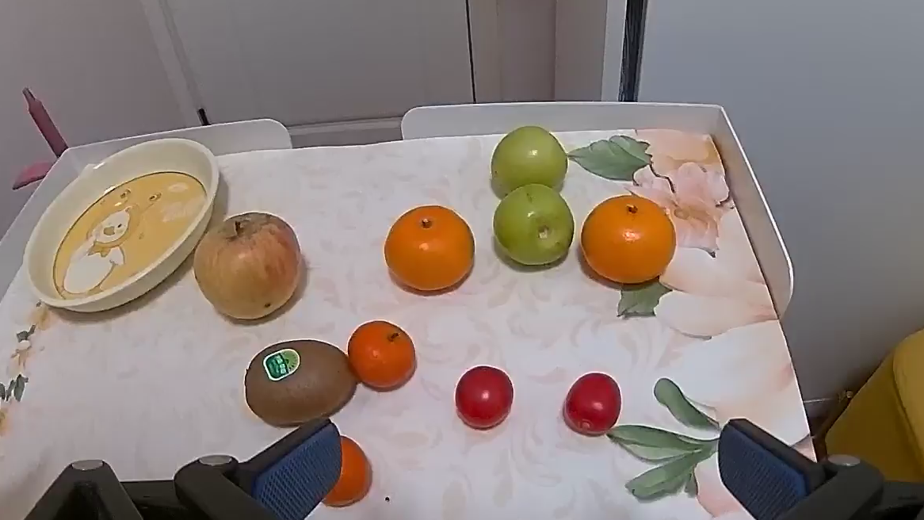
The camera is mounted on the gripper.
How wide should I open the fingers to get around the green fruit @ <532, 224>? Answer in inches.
2 inches or so.

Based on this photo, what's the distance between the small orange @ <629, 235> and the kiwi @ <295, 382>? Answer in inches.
My estimate is 9 inches.

